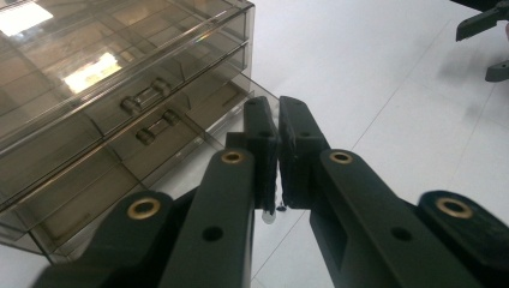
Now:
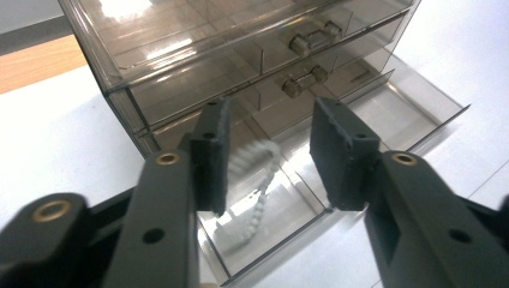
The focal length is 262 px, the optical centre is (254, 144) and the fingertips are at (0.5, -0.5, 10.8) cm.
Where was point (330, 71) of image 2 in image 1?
[187, 108]
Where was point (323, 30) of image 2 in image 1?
[152, 87]
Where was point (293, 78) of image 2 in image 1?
[145, 127]
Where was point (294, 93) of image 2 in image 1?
[147, 141]
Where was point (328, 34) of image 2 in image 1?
[158, 89]
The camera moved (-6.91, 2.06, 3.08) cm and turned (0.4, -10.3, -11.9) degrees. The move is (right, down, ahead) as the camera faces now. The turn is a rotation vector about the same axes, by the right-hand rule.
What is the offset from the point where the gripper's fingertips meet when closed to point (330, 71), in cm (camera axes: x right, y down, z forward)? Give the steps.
Same point in image 1: (187, 108)
Lens distortion: small
With the camera's turn undone = (187, 108) rotated by (-0.4, 10.3, 11.9) degrees = (244, 103)
Disparity in x = 244 - 330 = -86 px
Pixels from centre = 244 - 254 = -10 px
Depth = (focal length * move right - pixels from centre * move ahead) / disparity = (262 * (-6.91) - (-10) * 3.08) / (-86) = (-1810.42 - (-30.8)) / (-86) = -1779.62 / (-86) = 20.7 cm
Right of the camera = (x - centre x) * depth / focal length = (330 - 254) * 20.7 / 262 = 6.0 cm
Down from the camera = (y - centre y) * depth / focal length = (71 - 144) * 20.7 / 262 = -5.8 cm
Offset = (right, down, depth) - fingertips = (6.0, -5.8, 20.7) - (0.5, -0.5, 10.8) = (5.5, -5.3, 9.9) cm
Between the fingers? no
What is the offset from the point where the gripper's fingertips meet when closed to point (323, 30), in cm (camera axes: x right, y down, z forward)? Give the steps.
Same point in image 1: (152, 87)
Lens distortion: small
With the camera's turn undone = (152, 87) rotated by (-0.4, 10.3, 11.9) degrees = (216, 77)
Disparity in x = 216 - 323 = -107 px
Pixels from centre = 216 - 254 = -38 px
Depth = (focal length * move right - pixels from centre * move ahead) / disparity = (262 * (-6.91) - (-38) * 3.08) / (-107) = (-1810.42 - (-117.04)) / (-107) = -1693.38 / (-107) = 15.8 cm
Right of the camera = (x - centre x) * depth / focal length = (323 - 254) * 15.8 / 262 = 4.2 cm
Down from the camera = (y - centre y) * depth / focal length = (30 - 144) * 15.8 / 262 = -6.9 cm
Offset = (right, down, depth) - fingertips = (4.2, -6.9, 15.8) - (0.5, -0.5, 10.8) = (3.7, -6.4, 5.0) cm
Between the fingers? no
